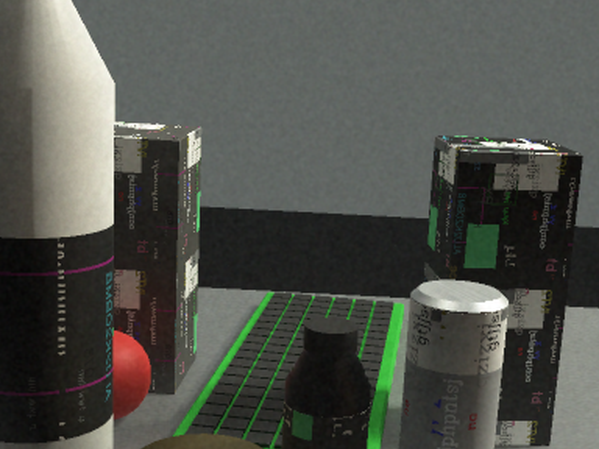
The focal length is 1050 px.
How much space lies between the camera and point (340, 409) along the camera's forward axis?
0.56 metres

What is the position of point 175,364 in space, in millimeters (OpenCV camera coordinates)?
(-89, 101, 752)

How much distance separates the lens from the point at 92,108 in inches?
21.73

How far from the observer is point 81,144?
0.55 metres

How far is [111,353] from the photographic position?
1.976 feet

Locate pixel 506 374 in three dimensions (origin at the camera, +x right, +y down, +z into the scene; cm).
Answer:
(13.6, 9.9, 68.1)

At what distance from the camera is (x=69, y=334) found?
1.856 ft

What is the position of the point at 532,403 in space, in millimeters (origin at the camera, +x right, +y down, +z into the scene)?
(155, 119, 687)

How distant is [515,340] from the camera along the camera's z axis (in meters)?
0.68

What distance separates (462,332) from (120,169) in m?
0.29

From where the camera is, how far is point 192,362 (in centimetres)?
81.9

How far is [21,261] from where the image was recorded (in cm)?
54.8

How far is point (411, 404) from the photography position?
565 millimetres
